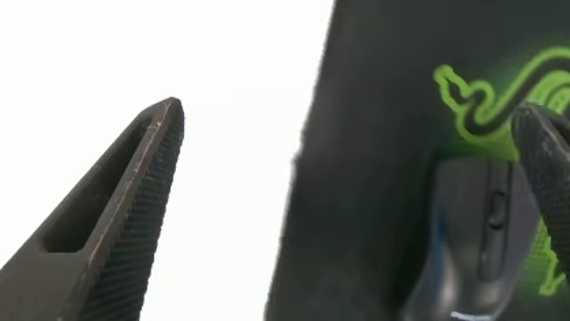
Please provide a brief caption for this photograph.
Gripper above a desk accessory
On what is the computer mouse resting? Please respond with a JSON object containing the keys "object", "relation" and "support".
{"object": "computer mouse", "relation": "on", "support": "black mat with a green design"}
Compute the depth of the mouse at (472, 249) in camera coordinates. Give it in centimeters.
20.1 cm
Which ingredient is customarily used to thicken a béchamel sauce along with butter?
Flour
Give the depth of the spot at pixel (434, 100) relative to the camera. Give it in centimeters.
20.9 cm
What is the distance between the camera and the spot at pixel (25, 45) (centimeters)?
19.0 cm
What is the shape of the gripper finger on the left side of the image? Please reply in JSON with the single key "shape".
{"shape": "tapered wedge"}
